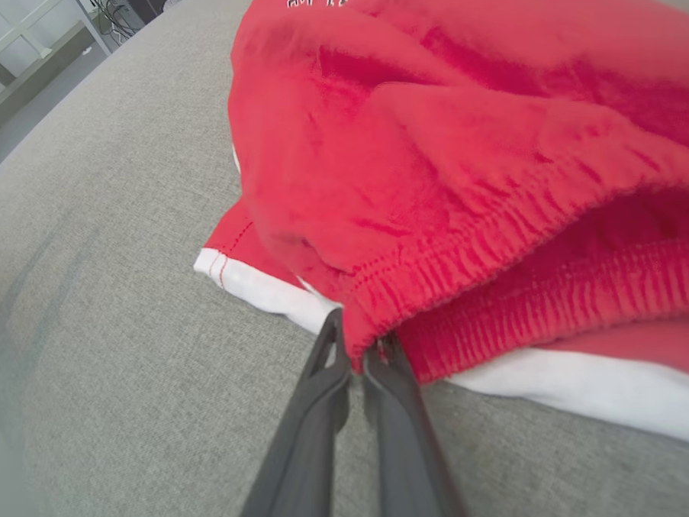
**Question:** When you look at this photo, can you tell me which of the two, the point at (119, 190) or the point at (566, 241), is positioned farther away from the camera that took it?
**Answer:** the point at (119, 190)

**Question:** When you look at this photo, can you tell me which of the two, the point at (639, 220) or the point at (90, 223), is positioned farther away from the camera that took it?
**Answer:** the point at (90, 223)

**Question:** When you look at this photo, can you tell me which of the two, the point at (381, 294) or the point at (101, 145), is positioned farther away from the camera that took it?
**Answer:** the point at (101, 145)

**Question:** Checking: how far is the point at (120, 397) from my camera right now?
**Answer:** 14.8 cm

